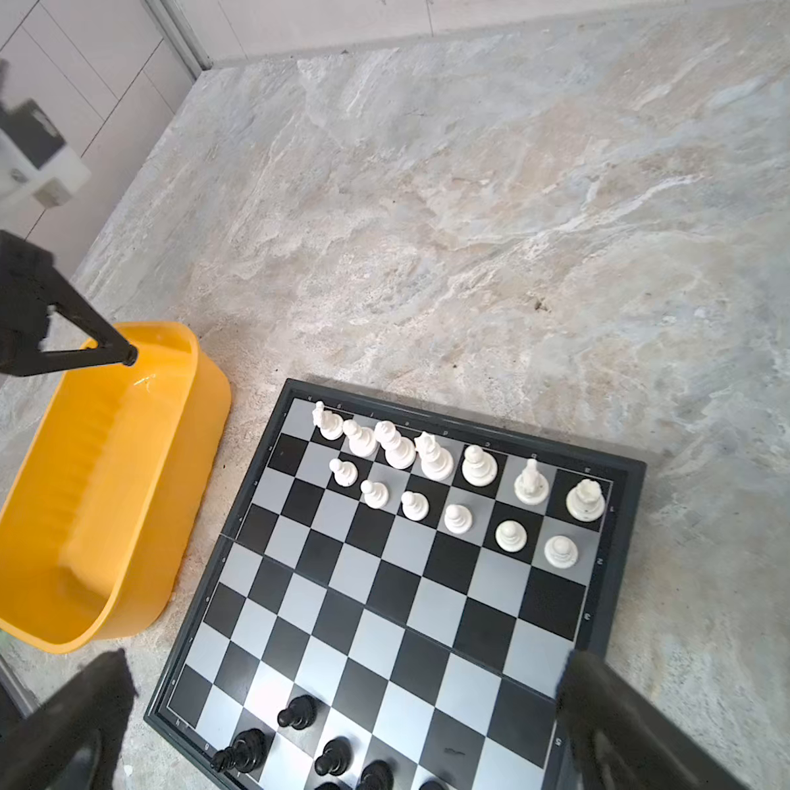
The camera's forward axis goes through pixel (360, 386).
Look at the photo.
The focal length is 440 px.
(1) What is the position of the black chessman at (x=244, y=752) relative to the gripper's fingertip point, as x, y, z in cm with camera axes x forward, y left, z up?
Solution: (16.8, 5.6, -13.1)
